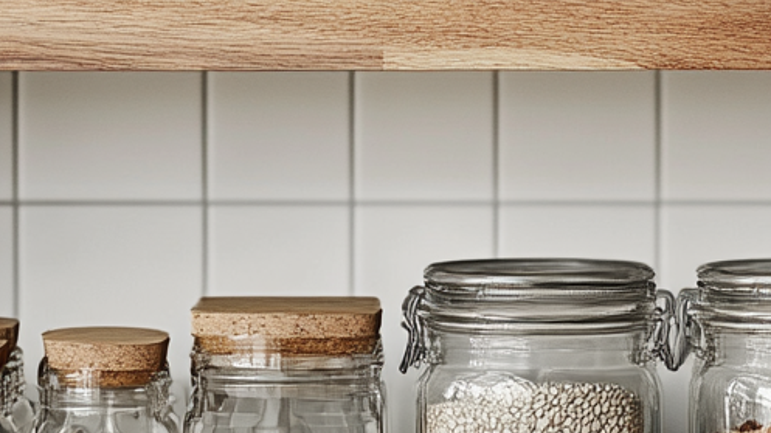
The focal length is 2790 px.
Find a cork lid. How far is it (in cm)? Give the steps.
Position in the image: (287, 325)
Opposite edges: (191, 325), (379, 325)
Apparent size = 379 - 191 = 188 px
Physical size ≈ 7.9 cm
Depth = focal length · physical size / apparent size = 2790 · 7.9 / 188 = 117.2 cm
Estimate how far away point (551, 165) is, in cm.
130.6
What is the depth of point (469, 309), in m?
1.171
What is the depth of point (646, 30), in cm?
110.4
